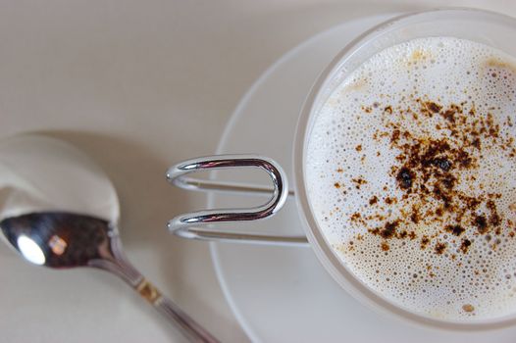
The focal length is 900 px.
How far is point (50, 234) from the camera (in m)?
0.315
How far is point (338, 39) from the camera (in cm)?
30.9
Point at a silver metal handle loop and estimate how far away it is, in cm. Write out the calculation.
Pixel: (231, 214)
Edges: (167, 179), (305, 237)
Apparent size = sqrt((305 - 167)^2 + (237 - 179)^2) = 150 px
Actual size: about 4.1 cm
Distance = focal length * actual size / apparent size = 900 * 4.1 / 150 = 24.6 cm
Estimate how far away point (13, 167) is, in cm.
31.5
